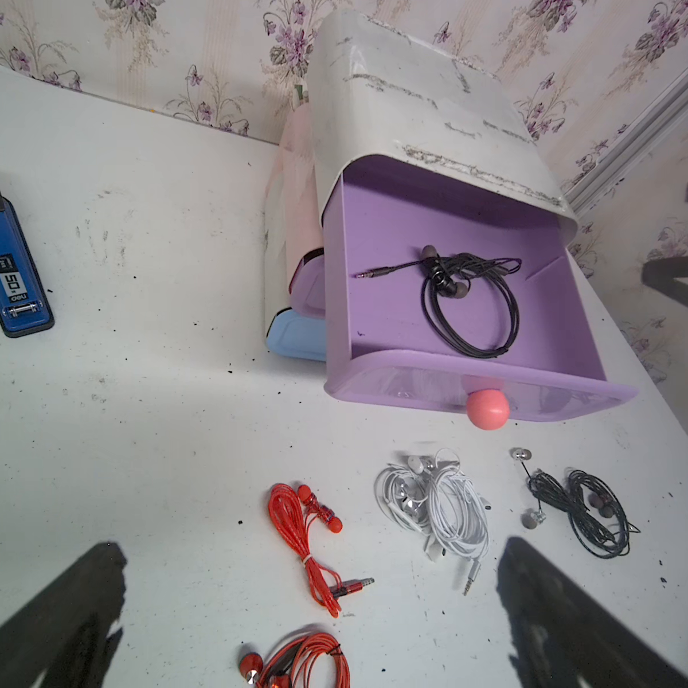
the pink knob at pixel (488, 405) offset from the fingertips along pointing direction - 0.121m
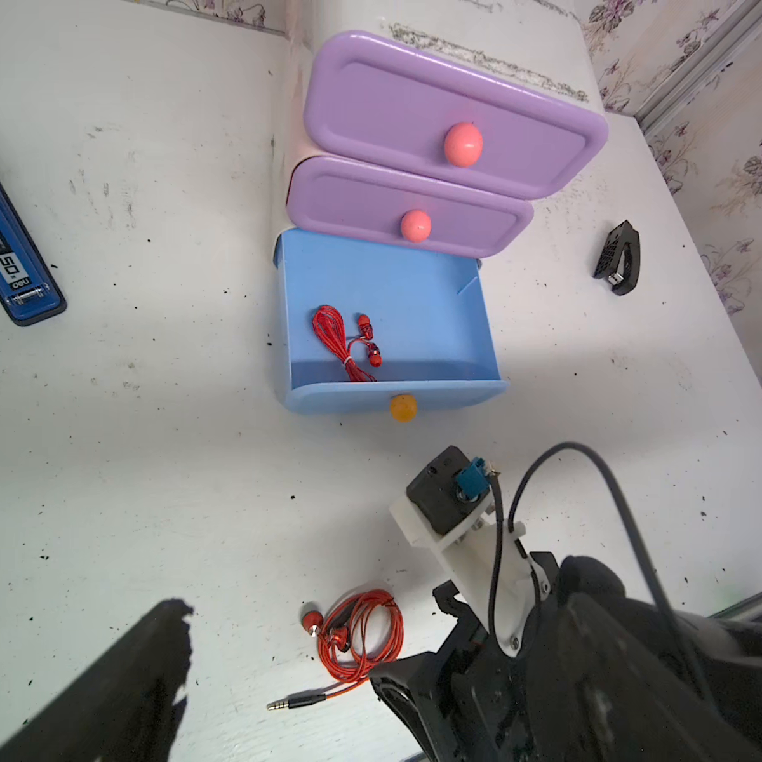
the purple drawer at pixel (352, 199) offset from the fingertips along pointing direction - 0.275m
